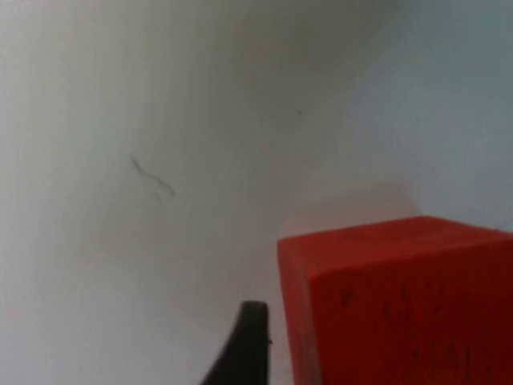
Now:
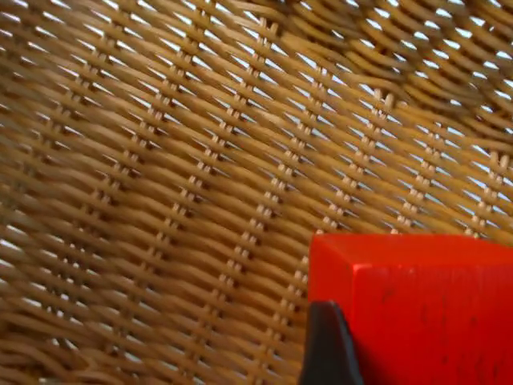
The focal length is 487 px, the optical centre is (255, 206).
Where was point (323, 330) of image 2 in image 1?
on the gripper
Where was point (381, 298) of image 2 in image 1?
moved
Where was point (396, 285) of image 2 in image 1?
moved
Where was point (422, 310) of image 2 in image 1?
moved
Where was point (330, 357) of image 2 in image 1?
on the gripper
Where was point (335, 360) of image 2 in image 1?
on the gripper
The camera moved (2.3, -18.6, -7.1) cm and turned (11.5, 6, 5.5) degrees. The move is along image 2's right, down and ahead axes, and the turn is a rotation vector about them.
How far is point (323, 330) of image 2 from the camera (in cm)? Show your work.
Match in image 1: it moves with the camera, so can't triangulate
Depth by eye ≈ 10.0 cm
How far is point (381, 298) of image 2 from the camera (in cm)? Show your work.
Match in image 1: it moved, so can't triangulate
Depth by eye ≈ 10.4 cm
